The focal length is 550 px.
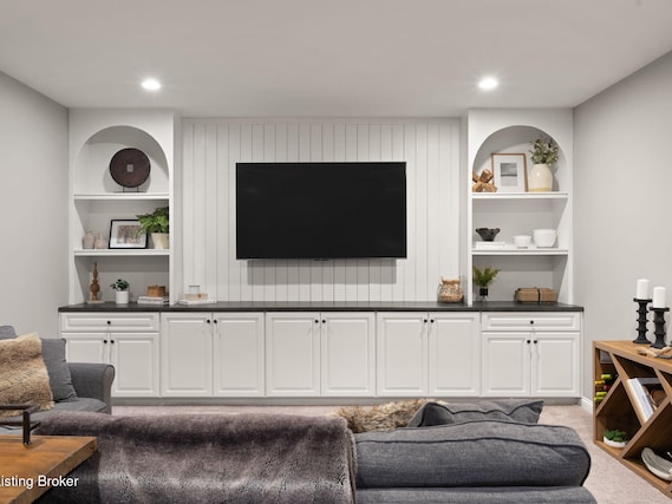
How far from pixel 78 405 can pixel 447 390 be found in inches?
116

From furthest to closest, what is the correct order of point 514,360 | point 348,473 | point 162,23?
point 514,360 → point 162,23 → point 348,473

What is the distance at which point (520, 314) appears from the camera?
15.4ft

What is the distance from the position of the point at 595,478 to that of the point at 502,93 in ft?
9.42

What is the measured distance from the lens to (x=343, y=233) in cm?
511

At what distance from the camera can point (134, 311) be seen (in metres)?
4.66

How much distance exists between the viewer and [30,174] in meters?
4.22

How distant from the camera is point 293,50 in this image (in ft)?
11.4

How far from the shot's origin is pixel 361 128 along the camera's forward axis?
5234 millimetres

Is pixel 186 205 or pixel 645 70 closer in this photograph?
pixel 645 70

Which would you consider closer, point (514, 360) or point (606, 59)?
point (606, 59)

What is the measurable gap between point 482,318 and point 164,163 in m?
3.24

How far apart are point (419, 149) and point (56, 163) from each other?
3263 millimetres

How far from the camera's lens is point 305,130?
5229mm

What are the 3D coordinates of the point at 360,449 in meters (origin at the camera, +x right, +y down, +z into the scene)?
(0.06, 0.51, 1.43)

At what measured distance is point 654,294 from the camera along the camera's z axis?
3.51m

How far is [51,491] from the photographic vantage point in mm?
1367

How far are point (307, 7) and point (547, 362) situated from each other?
3.47 metres

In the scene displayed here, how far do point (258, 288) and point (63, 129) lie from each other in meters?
2.24

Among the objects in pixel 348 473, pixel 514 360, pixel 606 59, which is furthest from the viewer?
pixel 514 360

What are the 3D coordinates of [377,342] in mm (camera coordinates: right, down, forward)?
(354, 781, 4724)

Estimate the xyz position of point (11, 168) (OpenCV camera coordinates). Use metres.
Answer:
(-2.38, -0.61, 3.96)
